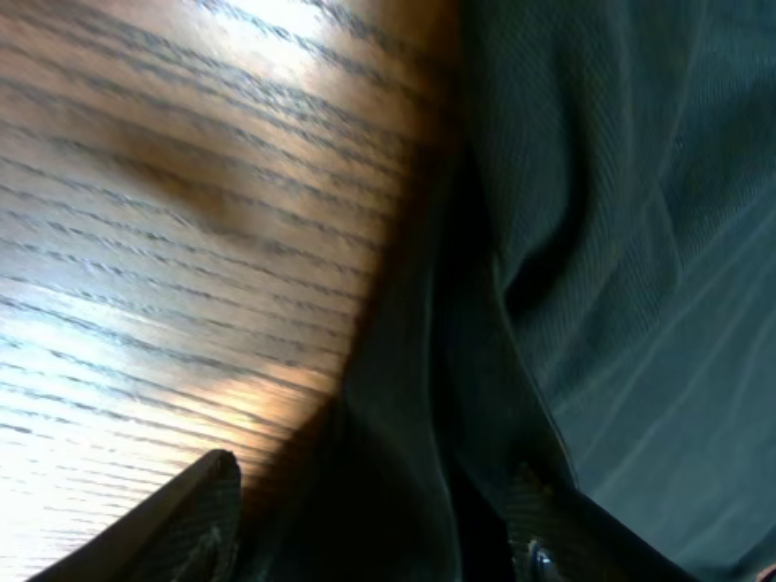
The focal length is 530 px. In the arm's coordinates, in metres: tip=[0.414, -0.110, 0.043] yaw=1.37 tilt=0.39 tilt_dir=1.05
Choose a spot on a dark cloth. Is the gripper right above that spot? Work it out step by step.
Dark cloth: at (676, 248)
Spot straight below the gripper: (304, 322)
Error right in the picture ~ 0.109 m
Error up in the picture ~ 0.009 m
Picture right, in the arm's axes = (cos(yaw), sin(yaw)) = (cos(1.37), sin(1.37)) = (0.199, 0.980)
Picture up, in the arm's axes = (-sin(yaw), cos(yaw)) = (-0.980, 0.199)
Move = error right * picture right + error up * picture up = 0.109 * (0.199, 0.980) + 0.009 * (-0.980, 0.199) = (0.013, 0.109) m
Goal = tip + move = (0.414, -0.110) + (0.013, 0.109) = (0.427, -0.001) m
Distance to move = sqrt(0.013**2 + 0.109**2) = 0.110 m
Lined up (within 0.02 m)? 0.110 >= 0.02, so no
